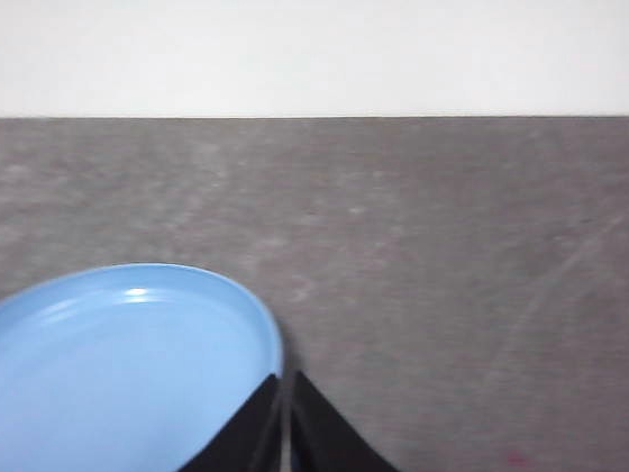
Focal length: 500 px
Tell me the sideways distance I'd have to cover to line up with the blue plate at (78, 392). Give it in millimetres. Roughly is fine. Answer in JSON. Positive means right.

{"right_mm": -117}

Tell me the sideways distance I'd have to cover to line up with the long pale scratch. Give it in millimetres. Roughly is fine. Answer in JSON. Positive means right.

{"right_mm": 182}

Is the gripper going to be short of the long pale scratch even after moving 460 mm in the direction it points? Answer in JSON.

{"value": false}

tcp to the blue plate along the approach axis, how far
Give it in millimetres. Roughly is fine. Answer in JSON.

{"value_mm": 139}

